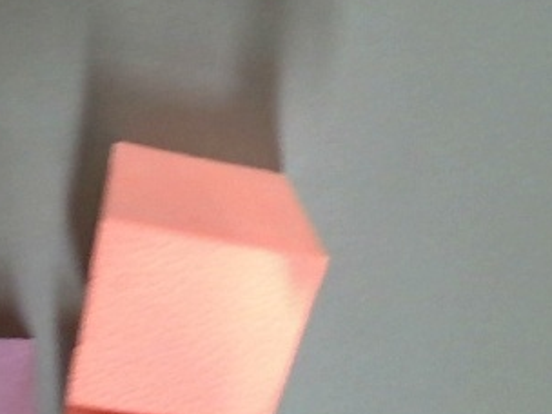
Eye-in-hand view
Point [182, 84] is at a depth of 22.2 cm.
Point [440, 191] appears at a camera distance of 25.5 cm.
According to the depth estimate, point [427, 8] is 22.6 cm from the camera.
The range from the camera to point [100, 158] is 22.7 cm.
